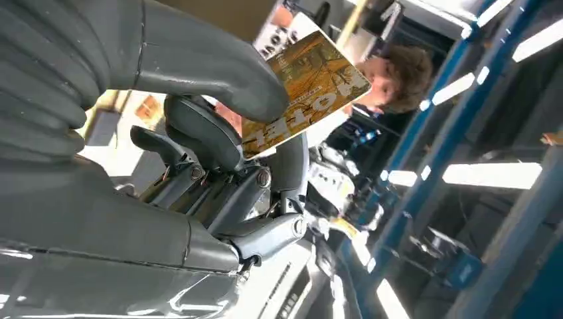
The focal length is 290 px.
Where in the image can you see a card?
(307, 87)

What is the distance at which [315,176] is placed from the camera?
210.3 cm

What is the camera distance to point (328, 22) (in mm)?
2513

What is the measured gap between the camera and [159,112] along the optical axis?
0.647 m
